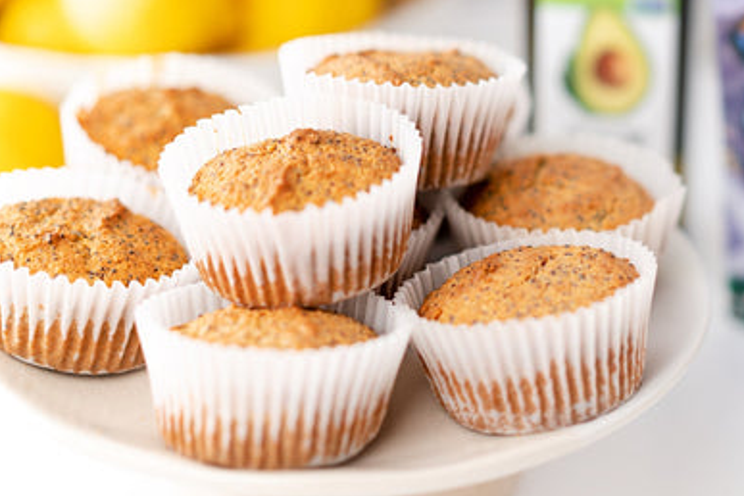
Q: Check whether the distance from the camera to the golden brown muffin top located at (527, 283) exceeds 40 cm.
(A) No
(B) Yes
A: (B)
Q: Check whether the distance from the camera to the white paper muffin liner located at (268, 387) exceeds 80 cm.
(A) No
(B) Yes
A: (A)
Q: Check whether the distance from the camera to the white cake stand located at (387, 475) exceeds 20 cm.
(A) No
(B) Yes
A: (B)
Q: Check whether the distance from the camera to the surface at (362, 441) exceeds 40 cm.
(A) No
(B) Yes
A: (B)
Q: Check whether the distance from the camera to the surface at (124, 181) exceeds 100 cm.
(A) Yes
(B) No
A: (B)
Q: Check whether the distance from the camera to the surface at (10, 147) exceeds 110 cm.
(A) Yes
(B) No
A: (B)
